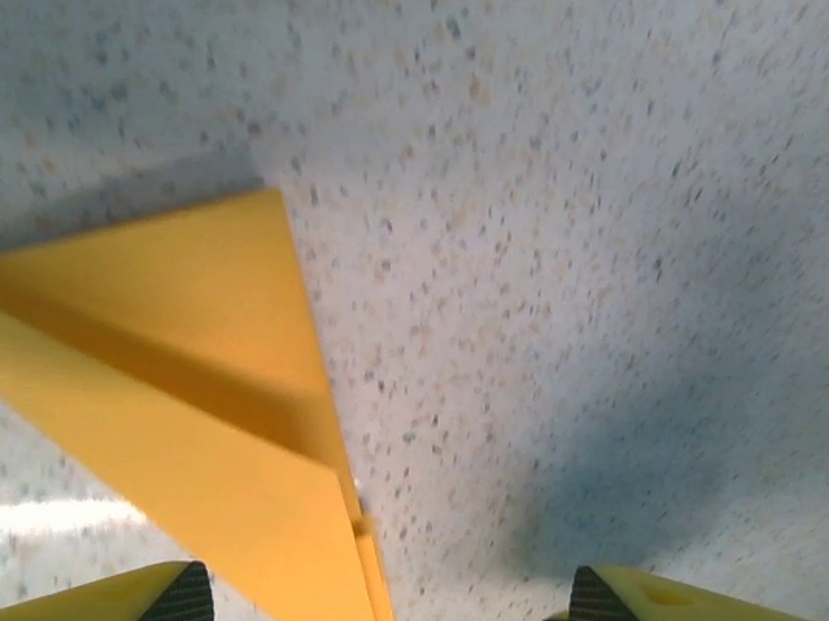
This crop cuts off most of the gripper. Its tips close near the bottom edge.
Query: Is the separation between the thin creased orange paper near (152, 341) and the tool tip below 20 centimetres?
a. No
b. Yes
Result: b
